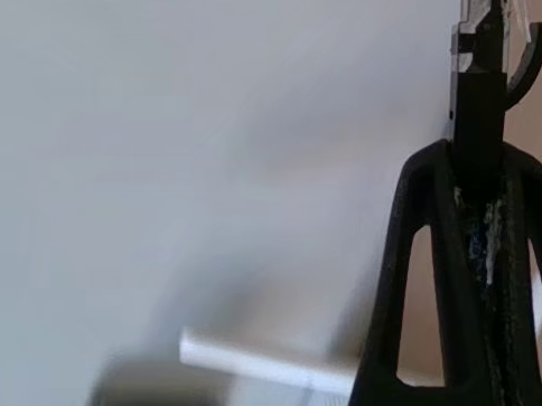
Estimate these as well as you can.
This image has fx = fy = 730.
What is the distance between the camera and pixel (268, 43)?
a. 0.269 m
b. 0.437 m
b. 0.437 m
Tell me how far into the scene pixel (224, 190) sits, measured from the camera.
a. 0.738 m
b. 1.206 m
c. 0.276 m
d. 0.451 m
d. 0.451 m
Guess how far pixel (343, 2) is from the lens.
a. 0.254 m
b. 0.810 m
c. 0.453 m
c. 0.453 m
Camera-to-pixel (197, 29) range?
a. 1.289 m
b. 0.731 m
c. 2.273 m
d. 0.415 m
d. 0.415 m
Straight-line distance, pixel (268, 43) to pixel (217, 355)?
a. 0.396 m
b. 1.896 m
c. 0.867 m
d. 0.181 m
d. 0.181 m
